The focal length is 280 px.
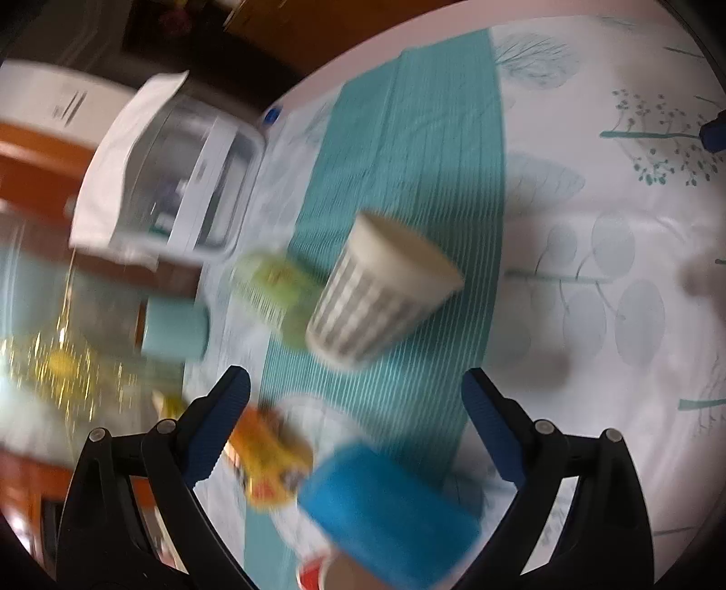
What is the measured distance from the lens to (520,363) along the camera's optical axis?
134 mm

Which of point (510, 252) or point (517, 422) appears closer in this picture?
point (517, 422)

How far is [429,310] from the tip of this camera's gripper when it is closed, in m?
0.047

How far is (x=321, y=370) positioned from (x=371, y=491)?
0.413 feet

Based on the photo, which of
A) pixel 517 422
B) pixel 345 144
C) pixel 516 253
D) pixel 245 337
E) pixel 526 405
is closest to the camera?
pixel 517 422

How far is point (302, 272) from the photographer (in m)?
0.239

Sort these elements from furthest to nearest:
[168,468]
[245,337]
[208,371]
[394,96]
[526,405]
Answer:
[208,371] → [245,337] → [394,96] → [526,405] → [168,468]

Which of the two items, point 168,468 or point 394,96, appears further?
point 394,96

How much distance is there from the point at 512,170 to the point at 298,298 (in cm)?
17.9

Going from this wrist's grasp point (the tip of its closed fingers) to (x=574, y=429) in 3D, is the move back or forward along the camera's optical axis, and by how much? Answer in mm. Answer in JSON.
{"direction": "back", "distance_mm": 30}

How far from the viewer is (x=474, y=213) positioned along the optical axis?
0.565ft

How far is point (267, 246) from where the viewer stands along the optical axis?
1.160 ft

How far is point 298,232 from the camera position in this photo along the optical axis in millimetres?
310

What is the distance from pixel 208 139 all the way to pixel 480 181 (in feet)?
1.423

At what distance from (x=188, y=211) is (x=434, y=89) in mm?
376

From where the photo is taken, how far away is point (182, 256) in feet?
1.321

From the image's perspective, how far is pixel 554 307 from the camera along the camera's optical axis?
12.7 cm

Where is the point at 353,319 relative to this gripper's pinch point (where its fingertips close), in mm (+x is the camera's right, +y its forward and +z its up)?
(-1, 18, 17)

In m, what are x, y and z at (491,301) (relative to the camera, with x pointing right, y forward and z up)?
(0.081, 0.154, -0.009)

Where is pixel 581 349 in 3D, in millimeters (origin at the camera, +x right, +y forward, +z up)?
(120, 111, -33)

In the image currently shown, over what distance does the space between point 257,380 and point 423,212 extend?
0.260 metres

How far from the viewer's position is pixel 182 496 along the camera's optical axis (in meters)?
0.040

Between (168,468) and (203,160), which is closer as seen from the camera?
(168,468)

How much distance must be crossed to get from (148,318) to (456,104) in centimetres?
53.2

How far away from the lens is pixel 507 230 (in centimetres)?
15.5

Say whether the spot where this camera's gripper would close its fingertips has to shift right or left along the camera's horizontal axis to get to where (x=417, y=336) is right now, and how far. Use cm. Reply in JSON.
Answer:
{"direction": "right", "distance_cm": 4.1}

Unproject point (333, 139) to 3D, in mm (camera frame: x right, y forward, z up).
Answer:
(-29, 310, 182)
